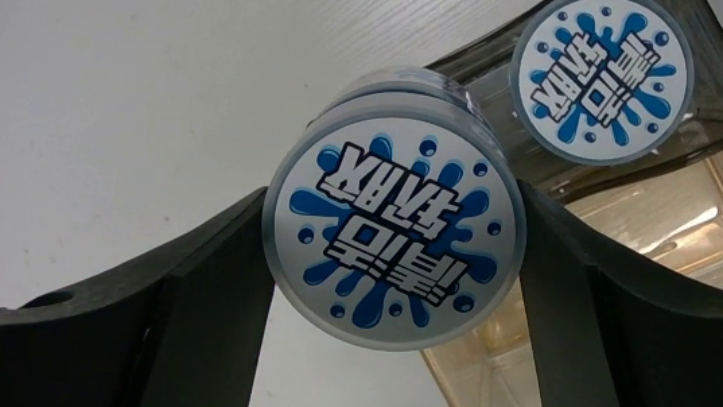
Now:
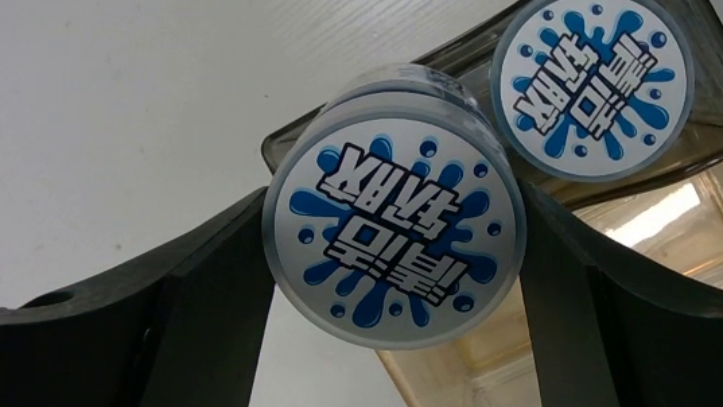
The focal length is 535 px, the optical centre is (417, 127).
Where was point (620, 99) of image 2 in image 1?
[626, 91]
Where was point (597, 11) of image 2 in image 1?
[606, 13]
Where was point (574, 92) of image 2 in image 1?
[585, 84]
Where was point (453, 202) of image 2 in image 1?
moved
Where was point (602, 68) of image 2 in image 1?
[610, 63]
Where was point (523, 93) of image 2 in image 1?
[539, 85]
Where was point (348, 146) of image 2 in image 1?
moved
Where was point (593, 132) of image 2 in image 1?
[601, 120]
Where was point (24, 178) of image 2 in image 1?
[86, 155]
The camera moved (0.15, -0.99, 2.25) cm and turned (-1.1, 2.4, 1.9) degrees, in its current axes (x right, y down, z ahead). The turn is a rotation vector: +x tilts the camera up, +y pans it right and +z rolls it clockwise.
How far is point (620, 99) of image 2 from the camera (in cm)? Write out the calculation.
Same point in image 1: (626, 91)
Lens distortion: small
Without the rotation = (626, 91) rotated by (1.1, -2.4, -1.9) degrees = (599, 75)
Shift in y = 75 - 99 = -24 px
Pixels from centre = 75 - 127 = -52 px
Depth = (focal length × move down - pixels from centre × move ahead) / shift = (535 × (-0.99) - (-52) × 2.25) / (-24) = (-529.65 - (-117)) / (-24) = -412.65 / (-24) = 17.2 cm
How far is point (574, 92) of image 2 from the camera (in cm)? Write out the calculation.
Same point in image 1: (585, 84)
Lens distortion: small
Without the rotation = (585, 84) rotated by (1.1, -2.4, -1.9) degrees = (559, 69)
Shift in y = 69 - 92 = -23 px
Pixels from centre = 69 - 127 = -58 px
Depth = (focal length × move down - pixels from centre × move ahead) / shift = (535 × (-0.99) - (-58) × 2.25) / (-23) = (-529.65 - (-130.5)) / (-23) = -399.15 / (-23) = 17.4 cm
